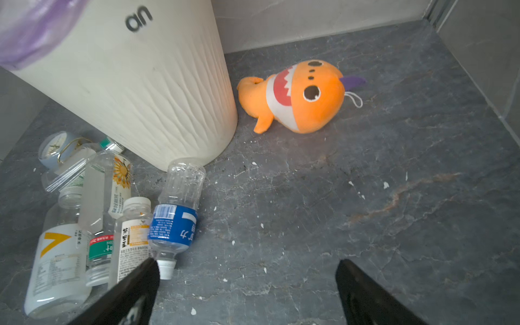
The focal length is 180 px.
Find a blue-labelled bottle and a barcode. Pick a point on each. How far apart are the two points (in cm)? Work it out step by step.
Blue-labelled bottle: at (172, 227), depth ≈ 24.8 cm
Barcode: at (165, 210), depth ≈ 25.7 cm
Gap in the image plane ≈ 2.4 cm
Depth gap = 25.7 - 24.8 = 0.9 cm
Distance = √(gap in the image plane² + depth gap²) = √(2.4² + 0.9²) = 2.6 cm
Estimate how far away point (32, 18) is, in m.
0.13
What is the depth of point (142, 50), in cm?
17.1
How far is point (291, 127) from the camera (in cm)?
30.2
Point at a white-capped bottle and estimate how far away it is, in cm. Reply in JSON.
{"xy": [58, 291], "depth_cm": 24.0}
